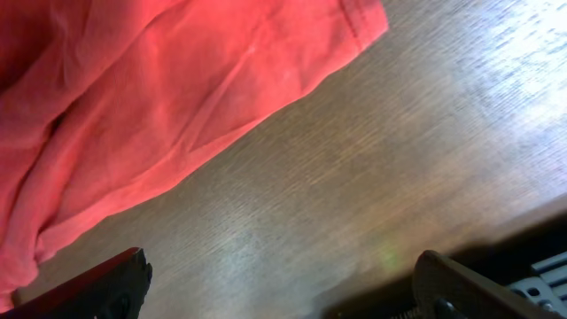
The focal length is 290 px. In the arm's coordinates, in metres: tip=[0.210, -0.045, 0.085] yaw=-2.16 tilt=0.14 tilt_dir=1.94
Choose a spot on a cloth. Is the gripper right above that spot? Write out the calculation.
Cloth: at (143, 80)
Spot straight below the gripper: (294, 134)
Gap right in the picture ≈ -0.081 m
Gap up in the picture ≈ 0.036 m
Picture right, in the arm's axes = (cos(yaw), sin(yaw)) = (cos(-2.16), sin(-2.16)) = (-0.556, -0.831)
Picture up, in the arm's axes = (-sin(yaw), cos(yaw)) = (0.831, -0.556)
Move = gap right × picture right + gap up × picture up = -0.081 × (-0.556, -0.831) + 0.036 × (0.831, -0.556) = (0.075, 0.047) m
Target = tip + move = (0.210, -0.045) + (0.075, 0.047) = (0.285, 0.002) m
Distance to move = √(0.075² + 0.047²) = 0.089 m
Lined up (within 0.02 m)? 0.089 ≥ 0.02, so no
